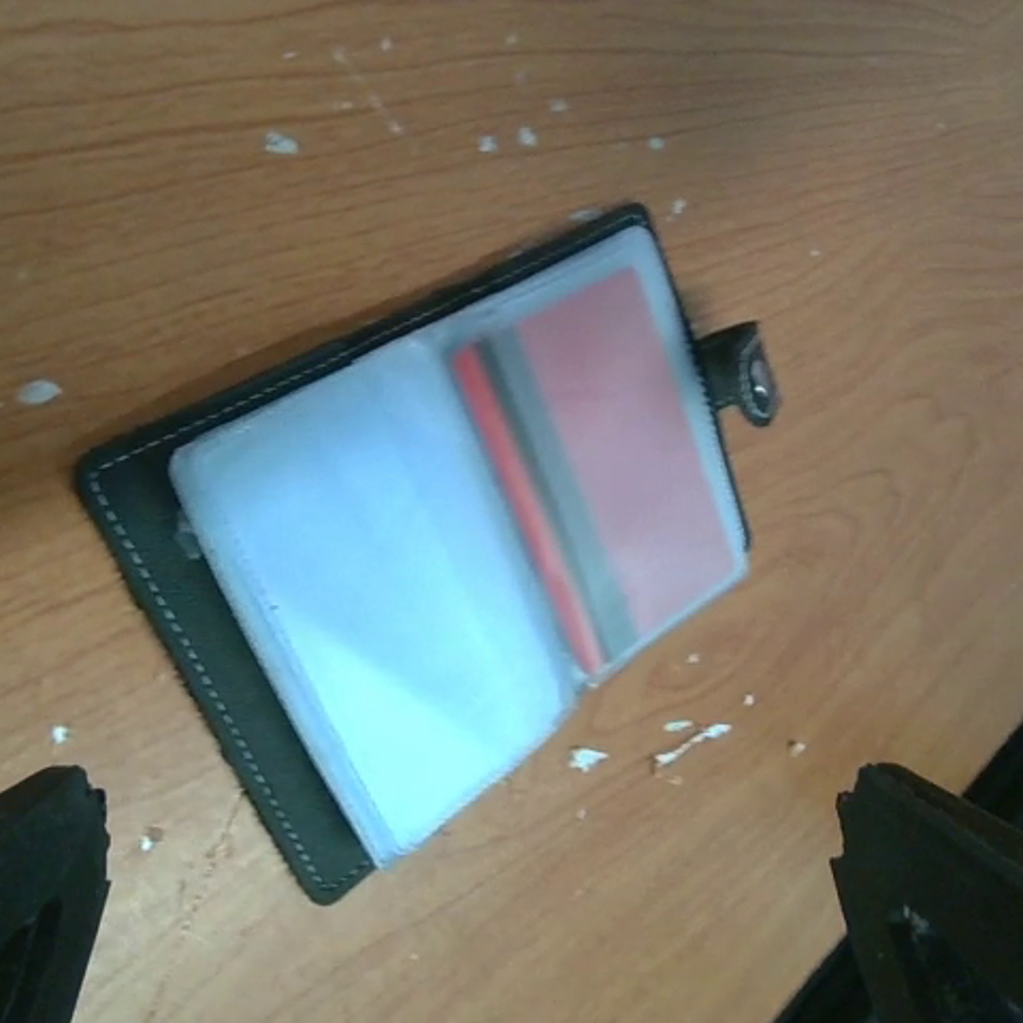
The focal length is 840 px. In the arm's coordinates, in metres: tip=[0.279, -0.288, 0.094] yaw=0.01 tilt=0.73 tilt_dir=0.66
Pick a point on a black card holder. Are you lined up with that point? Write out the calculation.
Black card holder: at (124, 484)
Going straight down, the gripper lands at: (229, 691)
Gap right in the picture ≈ -0.019 m
Gap up in the picture ≈ 0.039 m
Picture right, in the arm's axes = (cos(yaw), sin(yaw)) = (cos(0.01), sin(0.01)) = (1.000, 0.010)
Picture up, in the arm's axes = (-sin(yaw), cos(yaw)) = (-0.010, 1.000)
Move = gap right × picture right + gap up × picture up = -0.019 × (1.000, 0.010) + 0.039 × (-0.010, 1.000) = (-0.019, 0.039) m
New position = tip + move = (0.279, -0.288) + (-0.019, 0.039) = (0.260, -0.249) m
Length of the move = √((-0.019)² + 0.039²) = 0.043 m
Lined up (within 0.02 m)? 0.043 ≥ 0.02, so no
